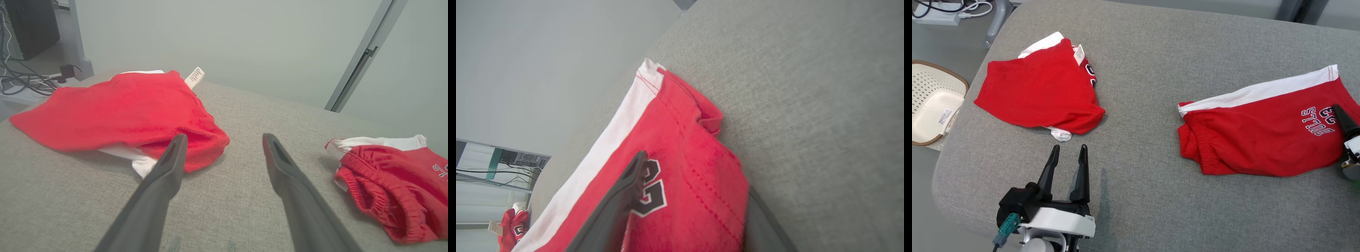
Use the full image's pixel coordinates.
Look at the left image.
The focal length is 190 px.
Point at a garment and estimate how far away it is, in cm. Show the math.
Location: (115, 109)
Opposite edges: (30, 137), (212, 115)
Size in pixels = sqrt((212 - 30)**2 + (137 - 115)**2) = 183 px
True size ~ 21.5 cm
Distance from the camera = focal length * true size / size in pixels = 190 * 21.5 / 183 = 22.3 cm
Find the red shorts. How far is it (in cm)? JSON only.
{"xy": [401, 187], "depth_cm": 18.5}
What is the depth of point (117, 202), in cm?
16.9
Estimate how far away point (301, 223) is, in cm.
6.2
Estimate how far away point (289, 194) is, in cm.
7.1
